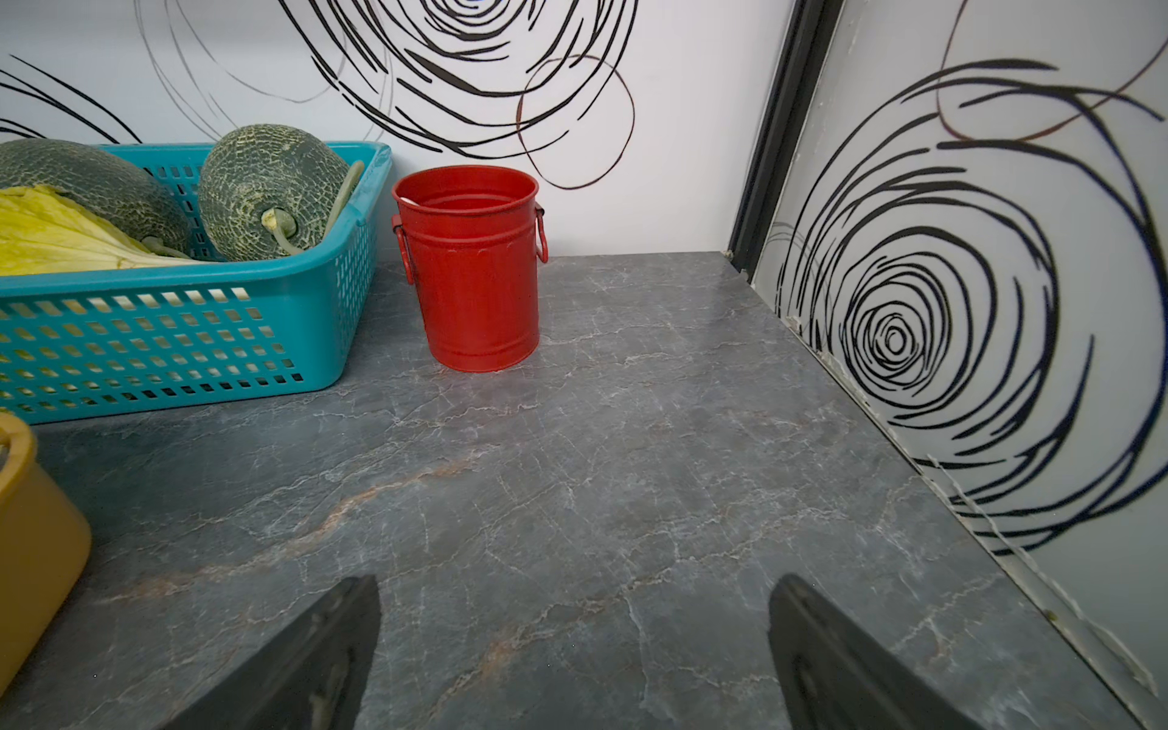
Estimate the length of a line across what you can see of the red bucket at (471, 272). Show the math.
Actual size ≈ 14.8 cm
Edges: (463, 166), (482, 372)
Apparent size = √((482 - 463)² + (372 - 166)²) = 207 px
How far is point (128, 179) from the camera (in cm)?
31.3
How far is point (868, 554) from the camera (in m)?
0.214
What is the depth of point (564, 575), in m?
0.202
